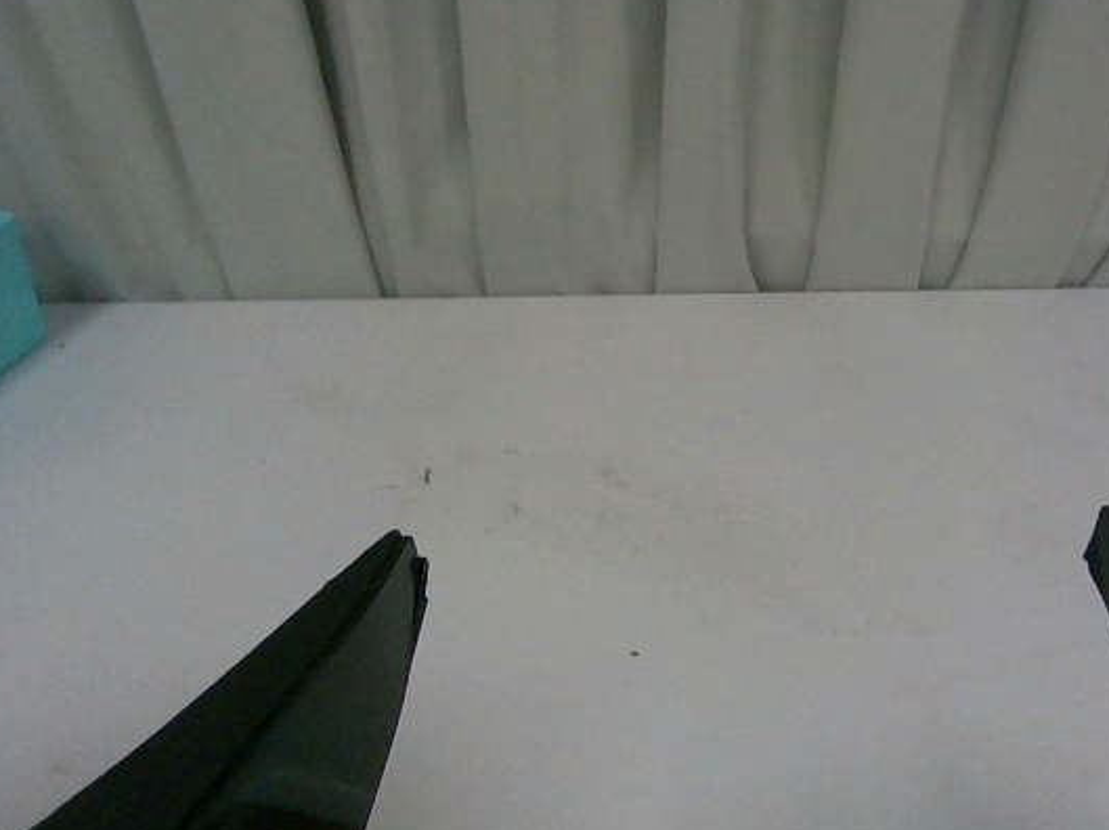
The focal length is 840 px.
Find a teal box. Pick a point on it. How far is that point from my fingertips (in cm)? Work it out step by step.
Where the fingertips would meet: pixel (718, 537), depth: about 10.0 cm
Teal box: pixel (11, 317), depth: about 59.2 cm
Ahead = object depth - fingertip depth = 59.2 - 10.0 = 49.2 cm
Right of the fingertips: about -46.7 cm
Down from the fingertips: about -4.6 cm
Distance = sqrt(ahead^2 + right^2 + down^2) = sqrt(49.2^2 + (-46.7)^2 + (-4.6)^2) = 68.0 cm
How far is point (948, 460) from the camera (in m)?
0.53
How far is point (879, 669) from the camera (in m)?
0.40
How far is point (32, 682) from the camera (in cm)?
39.1
